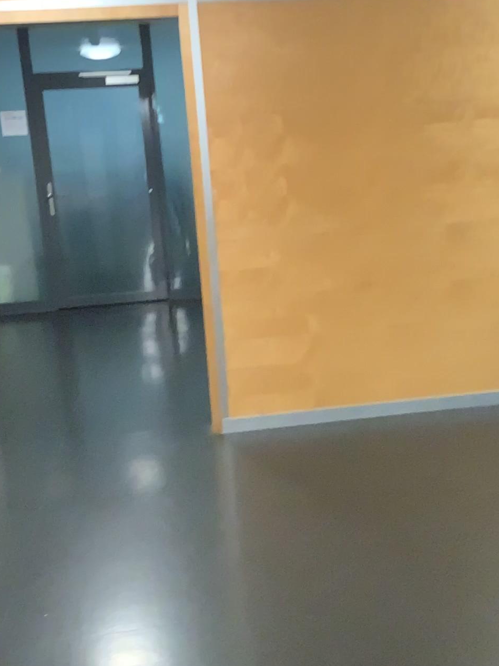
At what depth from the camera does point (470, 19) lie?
3902 mm

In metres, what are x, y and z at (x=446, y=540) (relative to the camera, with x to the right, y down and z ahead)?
(0.70, 0.74, 2.98)

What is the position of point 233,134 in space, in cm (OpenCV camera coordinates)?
(-7, -94, 390)

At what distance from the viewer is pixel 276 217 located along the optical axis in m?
4.02

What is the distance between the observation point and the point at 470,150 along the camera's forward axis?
4.03 meters

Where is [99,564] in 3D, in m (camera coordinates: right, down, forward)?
(-0.52, 0.81, 3.00)

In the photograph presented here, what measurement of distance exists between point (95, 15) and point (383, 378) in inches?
87.2

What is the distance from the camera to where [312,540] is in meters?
3.07

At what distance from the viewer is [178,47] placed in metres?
3.81

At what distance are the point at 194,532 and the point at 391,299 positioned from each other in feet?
5.31

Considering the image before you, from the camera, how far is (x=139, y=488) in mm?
3592

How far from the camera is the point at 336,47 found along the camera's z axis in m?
3.85

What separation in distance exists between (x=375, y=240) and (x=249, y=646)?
2214 mm

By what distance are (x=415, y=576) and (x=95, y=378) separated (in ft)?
8.88

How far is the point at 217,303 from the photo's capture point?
4078 millimetres

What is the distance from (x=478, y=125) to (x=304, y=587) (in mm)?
2420

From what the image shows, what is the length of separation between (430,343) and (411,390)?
0.27m

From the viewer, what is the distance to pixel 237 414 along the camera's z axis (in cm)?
425
